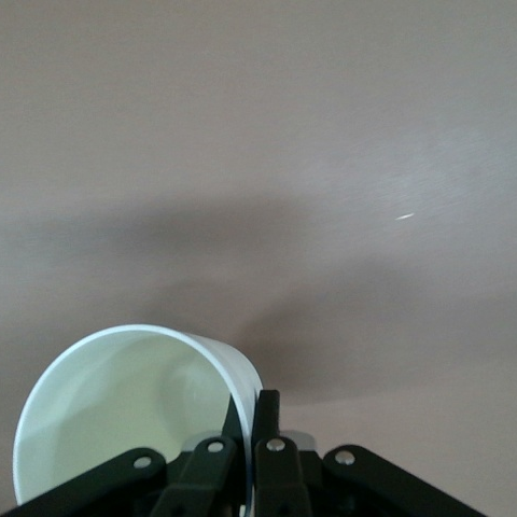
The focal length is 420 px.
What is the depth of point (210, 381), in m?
0.21
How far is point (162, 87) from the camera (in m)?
0.23
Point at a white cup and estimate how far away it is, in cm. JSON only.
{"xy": [133, 387], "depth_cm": 18.6}
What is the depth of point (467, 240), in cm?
23.3
